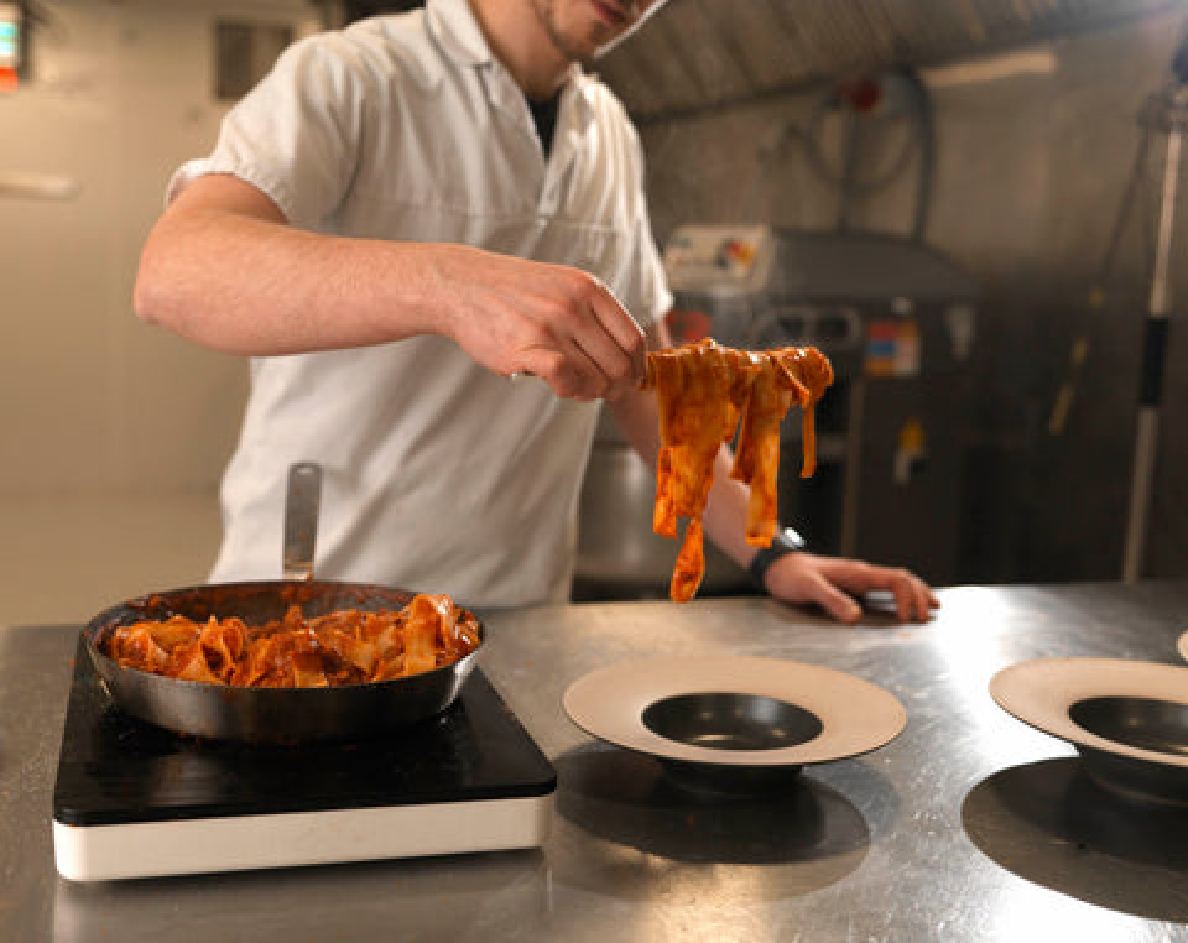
(1) Out of the black induction hotplate and the white plate at column 736, row 676, which is closer in?
[A] the black induction hotplate
[B] the white plate
Solution: A
(2) Before the grasp: does the cast iron skillet fit within a 0.1 m grip aperture?
[A] No
[B] Yes
Solution: A
(3) Give me the depth of the pasta with tomato sauce at column 300, row 644.
[A] 1.23 m
[B] 0.70 m
Solution: A
(4) Next: overall length of the pasta with tomato sauce at column 300, row 644.
[A] 0.24 m
[B] 0.11 m
[C] 0.16 m
Solution: A
